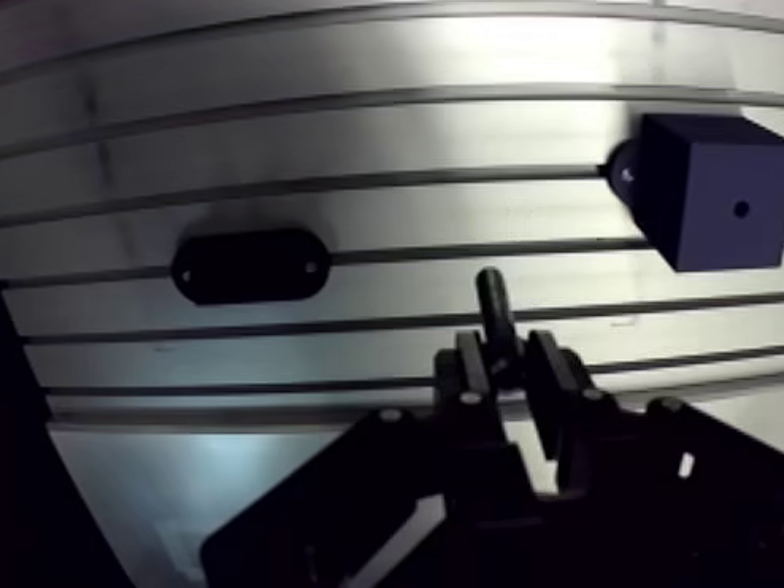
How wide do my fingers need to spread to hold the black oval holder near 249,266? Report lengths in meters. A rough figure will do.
Around 0.04 m across.

